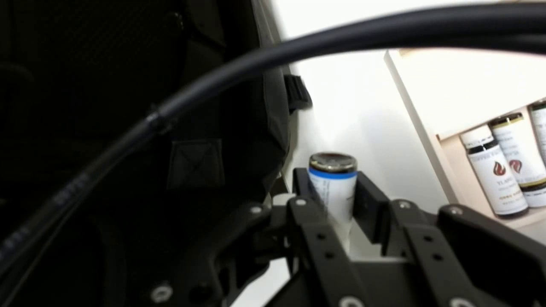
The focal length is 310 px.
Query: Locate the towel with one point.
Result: Not in the image
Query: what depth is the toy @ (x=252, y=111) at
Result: Not found
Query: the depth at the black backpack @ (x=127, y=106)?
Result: 7.4 inches
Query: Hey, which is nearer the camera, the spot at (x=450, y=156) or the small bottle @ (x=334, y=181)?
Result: The small bottle @ (x=334, y=181)
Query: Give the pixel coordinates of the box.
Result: (x=420, y=119)
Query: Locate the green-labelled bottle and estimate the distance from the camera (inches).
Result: Not in view
